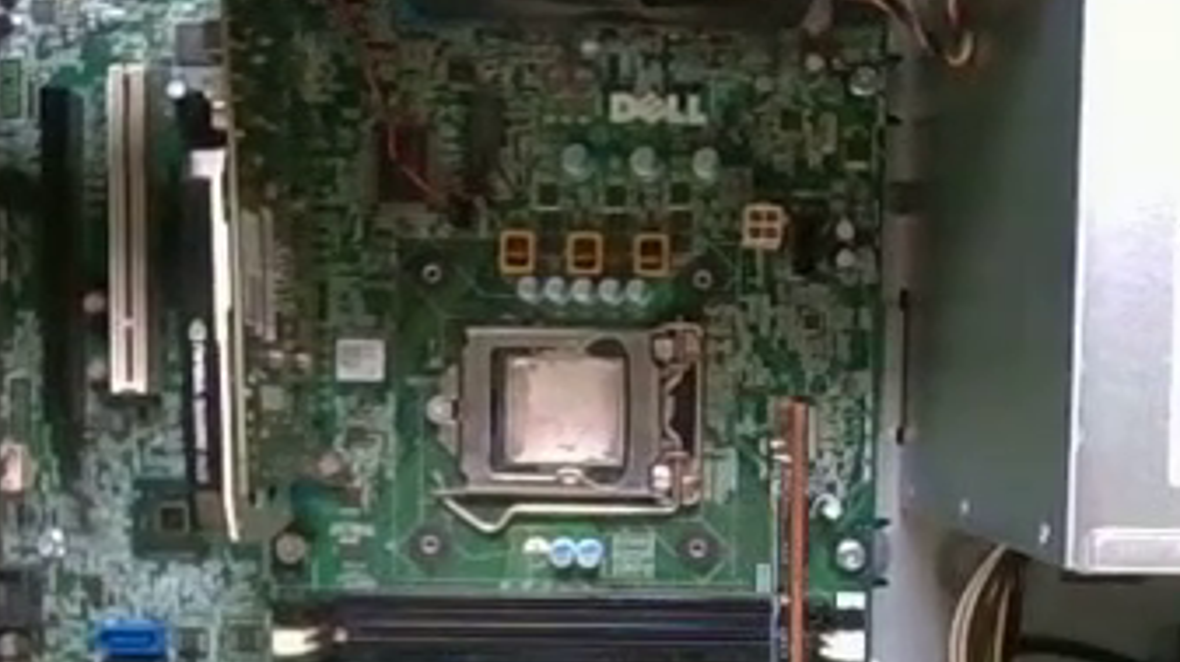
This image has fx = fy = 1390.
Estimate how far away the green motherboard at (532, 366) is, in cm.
38.6
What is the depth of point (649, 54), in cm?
38.1
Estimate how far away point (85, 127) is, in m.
0.375
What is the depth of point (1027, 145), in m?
0.278
